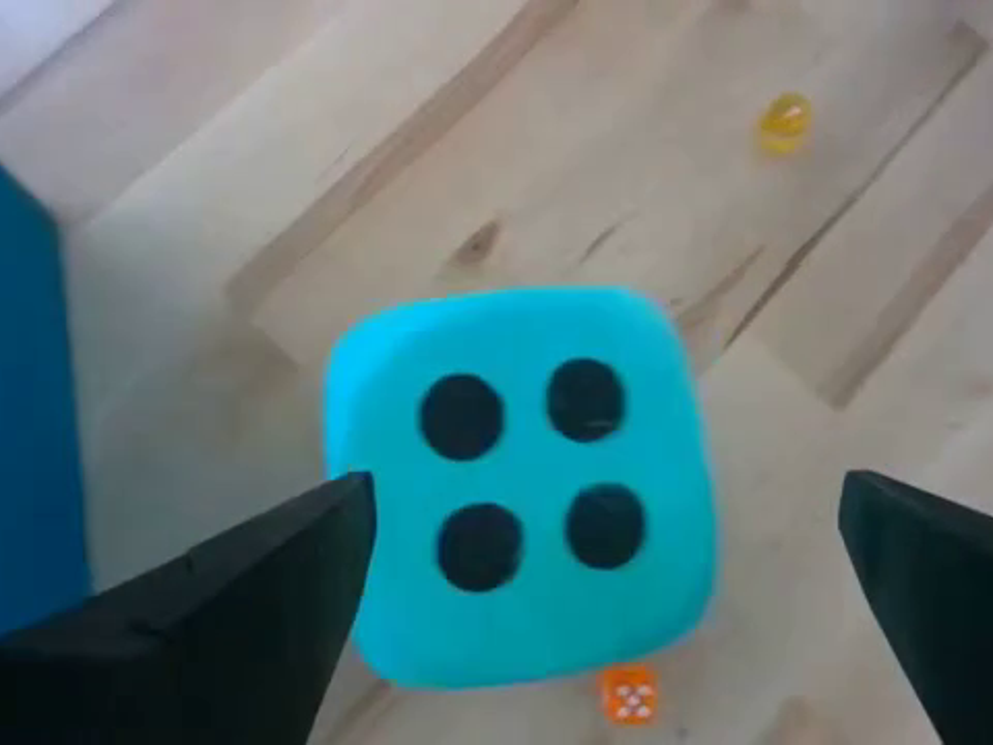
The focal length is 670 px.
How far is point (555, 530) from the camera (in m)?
0.13
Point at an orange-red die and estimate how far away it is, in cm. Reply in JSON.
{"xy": [625, 681], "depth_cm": 19.7}
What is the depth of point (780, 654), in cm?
21.3
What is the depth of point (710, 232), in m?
0.23
